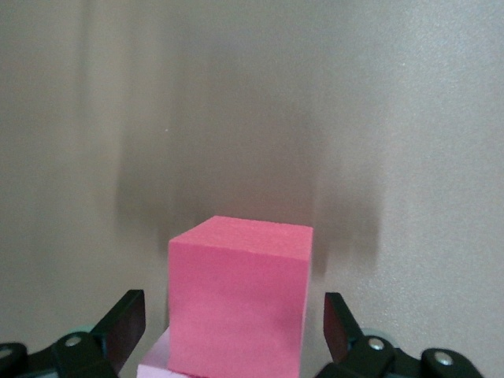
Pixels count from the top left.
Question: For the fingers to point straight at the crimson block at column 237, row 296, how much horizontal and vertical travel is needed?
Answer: Right: 0.4cm, up: 2.5cm.

